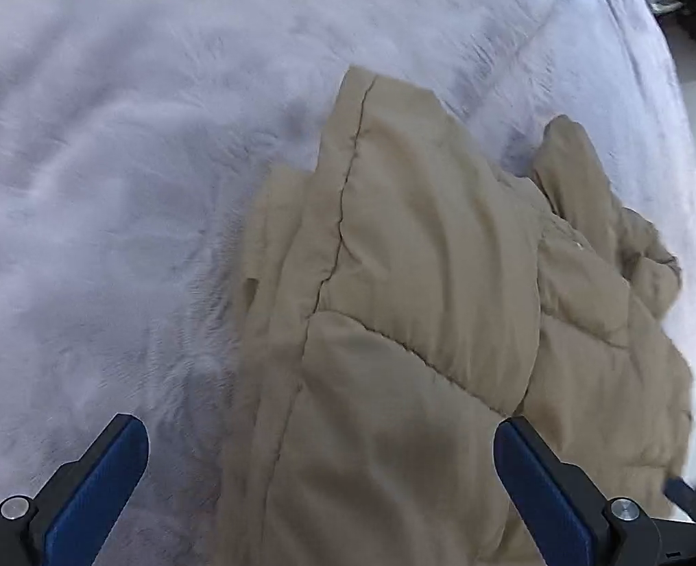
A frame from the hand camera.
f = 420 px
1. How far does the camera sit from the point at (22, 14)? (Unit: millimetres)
approximately 118 mm
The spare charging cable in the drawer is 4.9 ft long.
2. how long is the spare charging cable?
4.9 ft
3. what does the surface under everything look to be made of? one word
Fabric
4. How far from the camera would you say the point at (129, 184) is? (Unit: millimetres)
approximately 157 mm
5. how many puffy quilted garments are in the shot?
There is one.
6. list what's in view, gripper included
A tan quilted jacket-like garment, a pale lavender plush blanket, and dark gripper fingers with blue pads.
